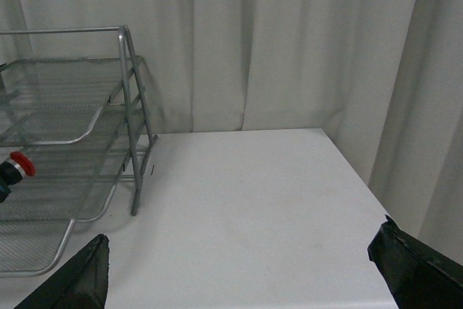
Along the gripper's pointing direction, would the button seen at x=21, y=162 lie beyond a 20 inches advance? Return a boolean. false
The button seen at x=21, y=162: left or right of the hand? left
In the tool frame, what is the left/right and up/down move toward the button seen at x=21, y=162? 9.1 inches left and 5.1 inches down
